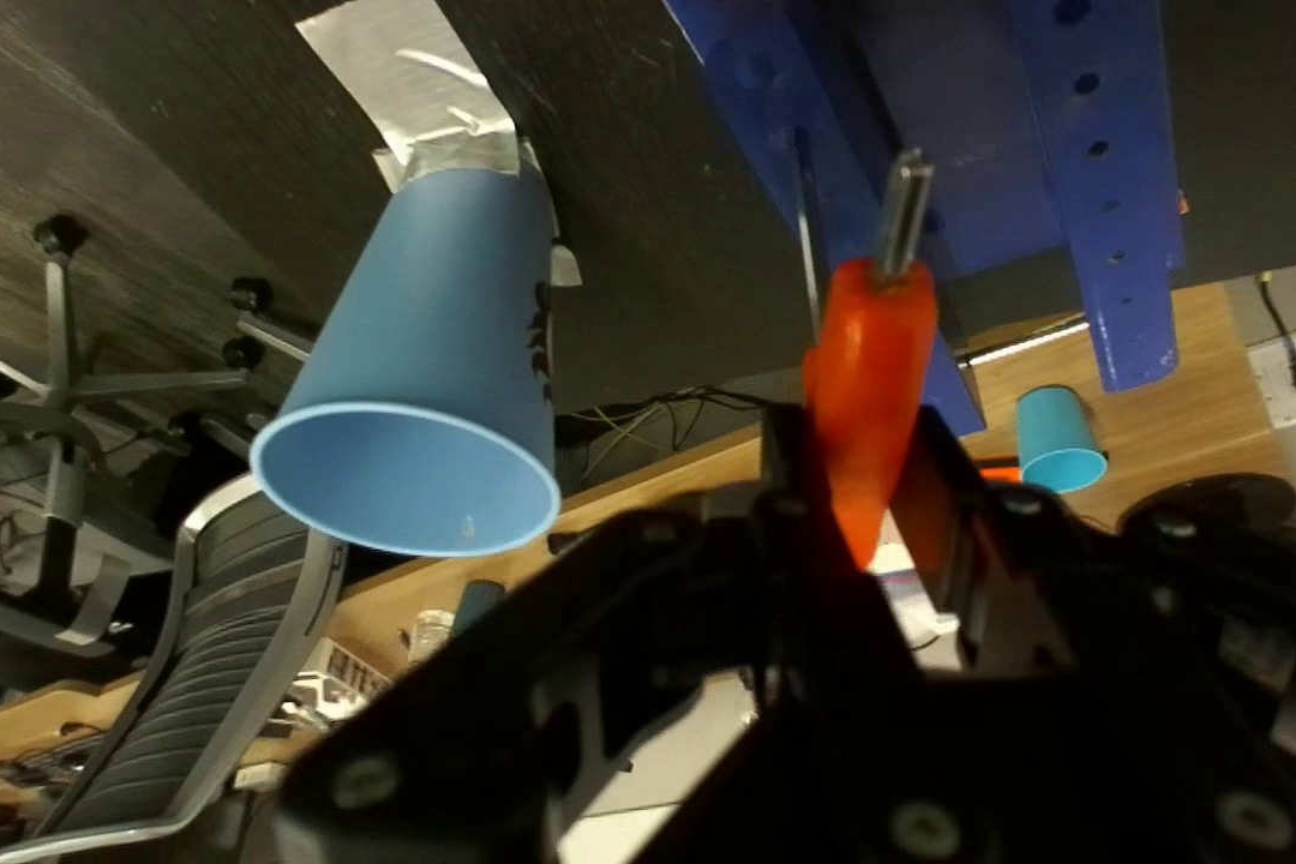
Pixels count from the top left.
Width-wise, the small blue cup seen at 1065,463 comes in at 6.4 cm.
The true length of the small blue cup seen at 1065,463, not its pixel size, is 9.9 cm.
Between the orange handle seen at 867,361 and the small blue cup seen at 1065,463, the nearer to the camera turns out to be the orange handle.
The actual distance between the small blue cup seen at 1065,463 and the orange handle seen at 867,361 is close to 73.2 cm.
